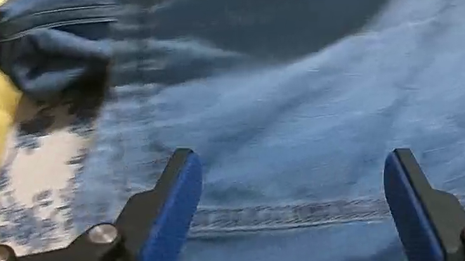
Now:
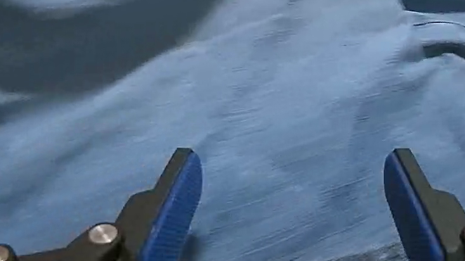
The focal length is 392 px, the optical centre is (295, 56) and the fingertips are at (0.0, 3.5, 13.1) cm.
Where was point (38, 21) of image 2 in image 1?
out of view
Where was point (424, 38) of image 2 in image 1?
out of view
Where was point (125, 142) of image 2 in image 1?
[329, 100]
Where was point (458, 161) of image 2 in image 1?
out of view
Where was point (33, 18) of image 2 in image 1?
out of view
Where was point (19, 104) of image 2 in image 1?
[229, 61]
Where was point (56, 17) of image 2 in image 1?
out of view
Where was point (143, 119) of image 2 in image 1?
[340, 83]
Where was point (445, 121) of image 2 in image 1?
out of view
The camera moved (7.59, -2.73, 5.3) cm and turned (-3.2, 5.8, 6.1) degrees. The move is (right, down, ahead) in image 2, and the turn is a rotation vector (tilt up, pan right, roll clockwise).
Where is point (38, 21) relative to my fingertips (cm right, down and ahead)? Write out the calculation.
Match in image 1: out of view, so can't triangulate
Depth ≈ 14.9 cm
Right of the camera ≈ -11.7 cm
Down from the camera ≈ -1.6 cm
From the fingertips = (right, down, depth) - fingertips = (-11.7, -1.6, 14.9) - (0.0, 3.5, 13.1) = (-11.7, -5.1, 1.8) cm
Between the fingers? no
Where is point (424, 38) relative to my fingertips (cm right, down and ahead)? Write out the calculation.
Match in image 1: out of view, so can't triangulate
Depth ≈ 26.2 cm
Right of the camera ≈ 9.0 cm
Down from the camera ≈ -1.3 cm
From the fingertips = (right, down, depth) - fingertips = (9.0, -1.3, 26.2) - (0.0, 3.5, 13.1) = (9.0, -4.8, 13.1) cm
Between the fingers? no
